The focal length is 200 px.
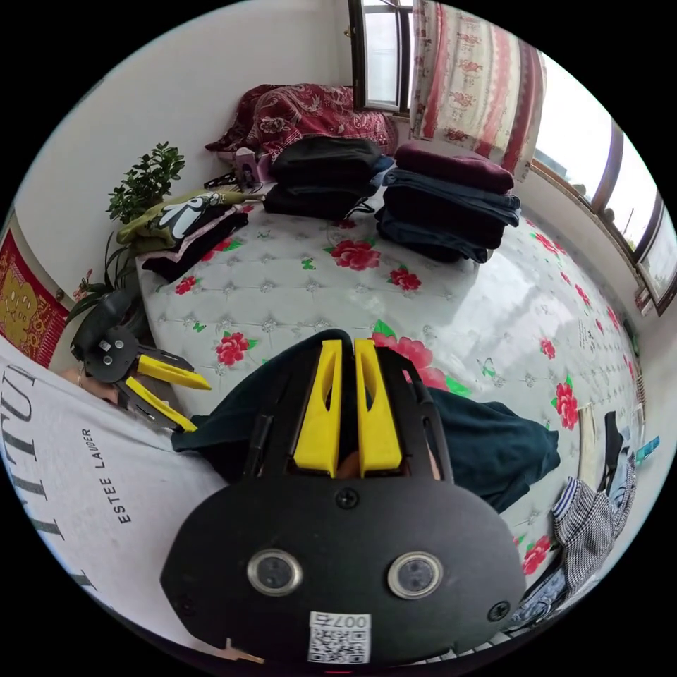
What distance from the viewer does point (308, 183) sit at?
55.6 centimetres

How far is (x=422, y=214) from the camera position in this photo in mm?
438

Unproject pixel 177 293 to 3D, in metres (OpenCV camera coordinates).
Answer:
(-0.529, -0.170, 0.501)

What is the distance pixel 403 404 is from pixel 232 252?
721 millimetres

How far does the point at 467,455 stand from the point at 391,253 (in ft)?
1.812

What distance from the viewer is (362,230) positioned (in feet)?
2.000

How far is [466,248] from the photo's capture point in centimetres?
46.0

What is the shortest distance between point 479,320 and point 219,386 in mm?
640

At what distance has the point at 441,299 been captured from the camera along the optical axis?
0.470 m

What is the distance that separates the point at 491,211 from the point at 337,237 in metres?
0.463

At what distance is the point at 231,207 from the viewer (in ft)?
1.874

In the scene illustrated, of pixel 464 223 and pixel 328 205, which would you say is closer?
pixel 464 223

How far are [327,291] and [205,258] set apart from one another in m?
0.494

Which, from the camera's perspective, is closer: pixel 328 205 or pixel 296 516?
pixel 296 516

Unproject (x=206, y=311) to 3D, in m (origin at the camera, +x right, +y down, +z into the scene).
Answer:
(-0.362, -0.092, 0.463)

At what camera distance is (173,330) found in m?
0.433

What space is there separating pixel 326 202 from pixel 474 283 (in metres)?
0.568

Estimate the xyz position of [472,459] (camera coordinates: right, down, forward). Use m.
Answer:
(0.231, 0.199, 0.266)

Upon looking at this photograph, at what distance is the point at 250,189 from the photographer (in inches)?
32.96

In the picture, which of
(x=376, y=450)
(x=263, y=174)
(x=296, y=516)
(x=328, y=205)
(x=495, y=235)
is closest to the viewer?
(x=296, y=516)

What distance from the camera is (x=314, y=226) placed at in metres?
0.627

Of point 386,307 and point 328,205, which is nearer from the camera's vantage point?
point 386,307

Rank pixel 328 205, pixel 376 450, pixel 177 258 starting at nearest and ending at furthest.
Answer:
pixel 376 450
pixel 177 258
pixel 328 205
